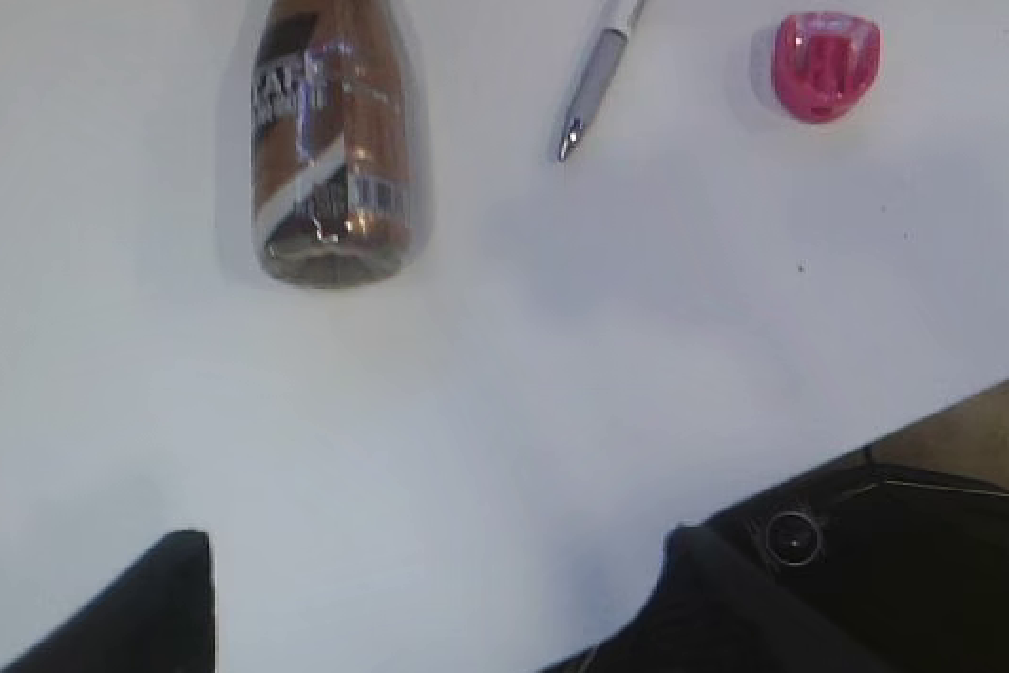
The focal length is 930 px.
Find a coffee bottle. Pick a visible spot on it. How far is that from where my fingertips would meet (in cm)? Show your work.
Where the fingertips would meet: pixel (435, 595), depth ≈ 12.0 cm
Coffee bottle: pixel (329, 143), depth ≈ 32.8 cm
Ahead = object depth - fingertip depth = 32.8 - 12.0 = 20.8 cm
Right of the fingertips ≈ -3.3 cm
Down from the fingertips ≈ -10.4 cm
Total distance = √(ahead² + right² + down²) = √(20.8² + (-3.3)² + (-10.4)²) = 23.5 cm
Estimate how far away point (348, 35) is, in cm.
34.1
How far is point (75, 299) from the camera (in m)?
0.385
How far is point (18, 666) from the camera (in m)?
0.086
